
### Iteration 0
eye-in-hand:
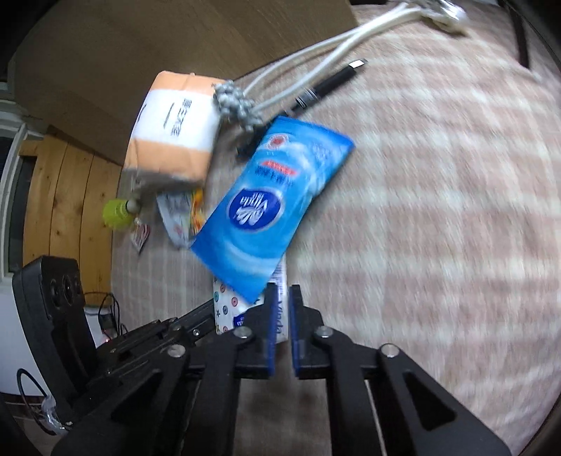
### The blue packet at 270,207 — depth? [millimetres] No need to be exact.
127


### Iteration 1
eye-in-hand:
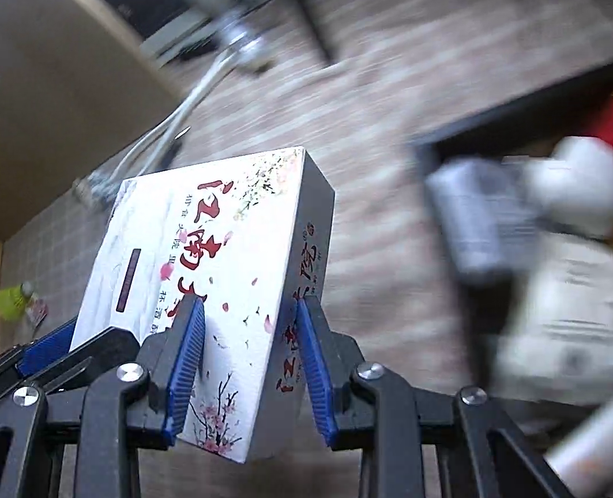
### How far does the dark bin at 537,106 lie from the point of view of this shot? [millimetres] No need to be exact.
182

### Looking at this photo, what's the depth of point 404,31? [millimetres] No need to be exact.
279

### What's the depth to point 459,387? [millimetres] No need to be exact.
209

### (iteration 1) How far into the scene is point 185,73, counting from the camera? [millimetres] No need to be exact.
391

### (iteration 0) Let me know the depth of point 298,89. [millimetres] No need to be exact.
154

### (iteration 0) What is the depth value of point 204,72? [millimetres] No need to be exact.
189

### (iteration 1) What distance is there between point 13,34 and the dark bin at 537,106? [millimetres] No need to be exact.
483

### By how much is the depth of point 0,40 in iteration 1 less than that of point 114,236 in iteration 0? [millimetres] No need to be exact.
172

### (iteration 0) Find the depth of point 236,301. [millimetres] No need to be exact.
130

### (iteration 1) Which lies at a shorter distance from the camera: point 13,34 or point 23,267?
point 13,34

